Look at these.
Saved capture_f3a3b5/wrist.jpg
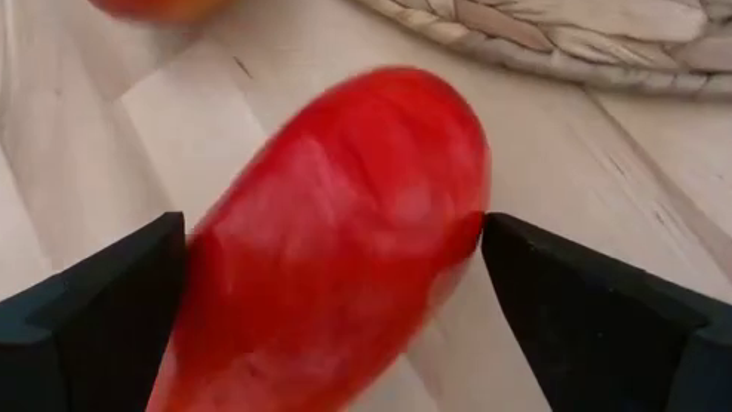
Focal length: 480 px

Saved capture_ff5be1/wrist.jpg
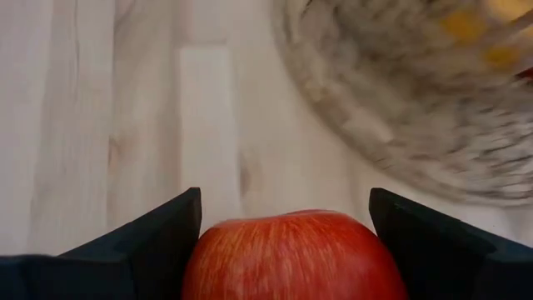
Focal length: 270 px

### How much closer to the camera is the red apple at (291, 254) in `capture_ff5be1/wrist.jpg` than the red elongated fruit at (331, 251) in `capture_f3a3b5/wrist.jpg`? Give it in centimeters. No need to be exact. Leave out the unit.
2

